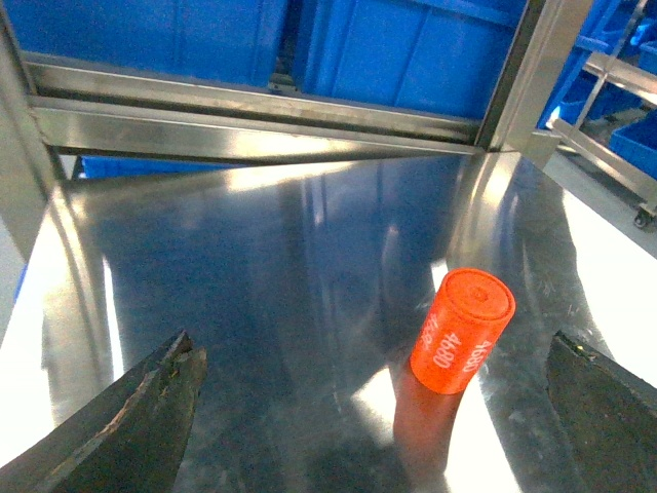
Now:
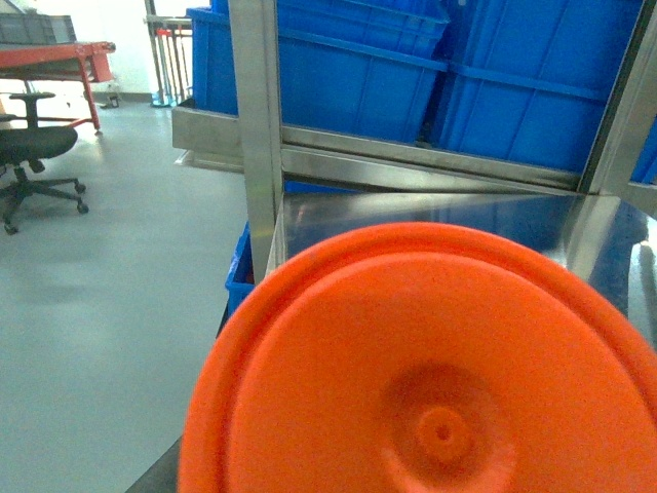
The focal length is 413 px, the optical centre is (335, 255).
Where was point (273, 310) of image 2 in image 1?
moved
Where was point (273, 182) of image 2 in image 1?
[33, 165]
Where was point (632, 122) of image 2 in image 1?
[546, 60]
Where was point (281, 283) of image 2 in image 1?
moved
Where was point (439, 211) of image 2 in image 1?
[311, 197]
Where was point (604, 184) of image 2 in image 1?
[507, 135]
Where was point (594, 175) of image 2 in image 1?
[498, 123]
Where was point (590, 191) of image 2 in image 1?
[491, 146]
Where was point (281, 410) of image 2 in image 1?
out of view
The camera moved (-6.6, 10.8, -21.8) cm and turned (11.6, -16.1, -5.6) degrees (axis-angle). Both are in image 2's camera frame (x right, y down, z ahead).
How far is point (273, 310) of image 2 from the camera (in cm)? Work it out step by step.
Same point in image 1: it moved, so can't triangulate
Depth by eye ≈ 8.5 cm
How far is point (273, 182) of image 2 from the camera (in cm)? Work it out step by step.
Same point in image 1: (33, 165)
Lens distortion: small
With the camera's turn undone = (33, 165) rotated by (-11.6, 16.1, 5.6) degrees = (194, 238)
Parallax in x = 194 - 273 = -79 px
Pixels from centre = 194 - 335 = -141 px
Depth = (focal length * move right - pixels from centre * move ahead) / parallax = (413 * (-6.6) - (-141) * (-21.8)) / (-79) = (-2725.8 - 3073.8) / (-79) = -5799.6 / (-79) = 73.4 cm
